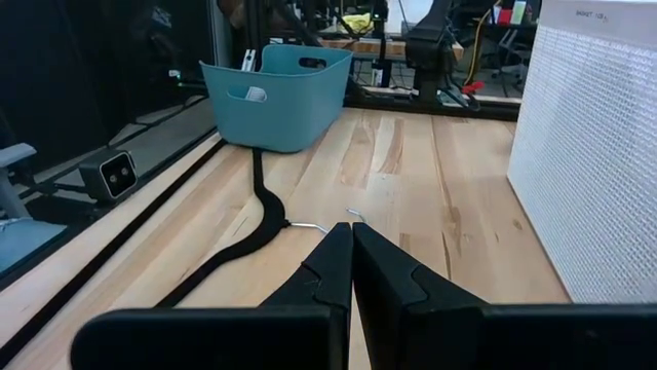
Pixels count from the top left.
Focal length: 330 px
the spot at <33, 246> observed depth = 31.5 cm.
distance camera to the spot at <300, 116> = 46.8 cm.
dist the spot at <281, 226> to the spot at <33, 246> = 23.5 cm.
estimated 3D distance, the spot at <358, 249> to the spot at <636, 140> = 22.2 cm.
depth of the spot at <74, 157> = 236.9 cm.
the spot at <281, 226> vs the spot at <238, 194> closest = The spot at <281, 226>.
the spot at <74, 157> distance from the spot at <238, 194> = 260.3 cm.
